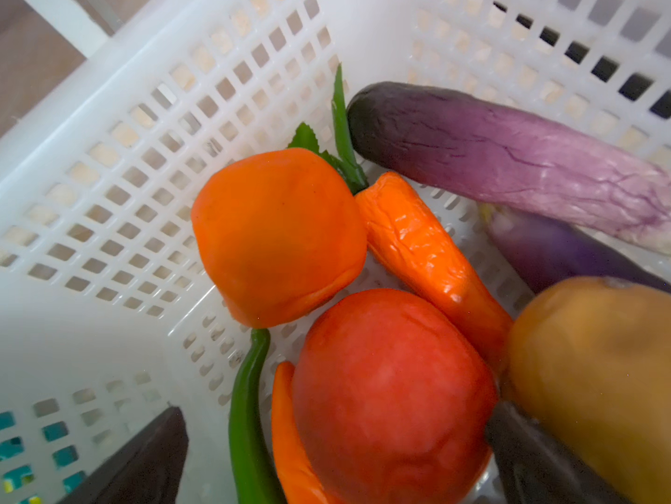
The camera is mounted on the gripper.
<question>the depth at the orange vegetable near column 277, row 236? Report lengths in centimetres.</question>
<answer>Approx. 11.3 cm</answer>
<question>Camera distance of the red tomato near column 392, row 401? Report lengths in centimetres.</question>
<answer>Approx. 9.4 cm</answer>
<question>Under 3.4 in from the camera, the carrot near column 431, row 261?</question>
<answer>No</answer>
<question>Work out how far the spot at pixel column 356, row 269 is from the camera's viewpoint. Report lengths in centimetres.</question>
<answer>Approx. 13.7 cm</answer>
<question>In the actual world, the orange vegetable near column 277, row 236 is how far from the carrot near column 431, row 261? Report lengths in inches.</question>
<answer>Approx. 2.7 in</answer>
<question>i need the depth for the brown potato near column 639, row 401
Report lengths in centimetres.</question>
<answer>Approx. 7.3 cm</answer>
